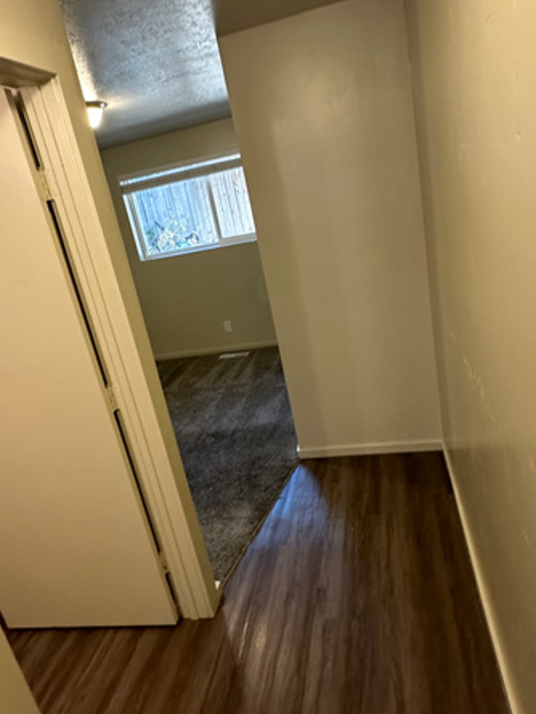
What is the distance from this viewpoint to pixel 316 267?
261cm

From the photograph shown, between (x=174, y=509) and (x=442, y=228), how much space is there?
1.46m

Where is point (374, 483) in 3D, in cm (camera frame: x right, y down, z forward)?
(58, 69, 259)

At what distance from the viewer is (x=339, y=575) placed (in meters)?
2.02

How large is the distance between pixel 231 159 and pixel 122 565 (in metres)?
4.01

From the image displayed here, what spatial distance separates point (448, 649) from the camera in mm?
1605

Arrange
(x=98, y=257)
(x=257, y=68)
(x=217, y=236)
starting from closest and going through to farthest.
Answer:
(x=98, y=257) → (x=257, y=68) → (x=217, y=236)

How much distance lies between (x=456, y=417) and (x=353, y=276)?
942mm

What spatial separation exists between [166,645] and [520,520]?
147cm

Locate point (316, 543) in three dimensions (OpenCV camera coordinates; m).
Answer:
(0.23, 0.88, 2.23)

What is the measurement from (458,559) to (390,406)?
977mm

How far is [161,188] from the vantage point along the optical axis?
201 inches

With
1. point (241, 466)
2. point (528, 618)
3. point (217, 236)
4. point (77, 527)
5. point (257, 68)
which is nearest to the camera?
point (528, 618)

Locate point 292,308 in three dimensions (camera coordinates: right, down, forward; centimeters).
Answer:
(14, -27, 271)

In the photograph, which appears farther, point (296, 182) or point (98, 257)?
point (296, 182)

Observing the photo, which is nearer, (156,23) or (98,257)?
(98,257)

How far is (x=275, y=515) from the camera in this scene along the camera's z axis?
2.49 metres

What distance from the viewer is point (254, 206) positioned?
255 cm

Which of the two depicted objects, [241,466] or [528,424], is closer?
[528,424]

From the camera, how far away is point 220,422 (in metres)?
3.73

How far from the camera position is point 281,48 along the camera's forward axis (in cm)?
228

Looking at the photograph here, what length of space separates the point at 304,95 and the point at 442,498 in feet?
6.88

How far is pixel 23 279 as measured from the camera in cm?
155
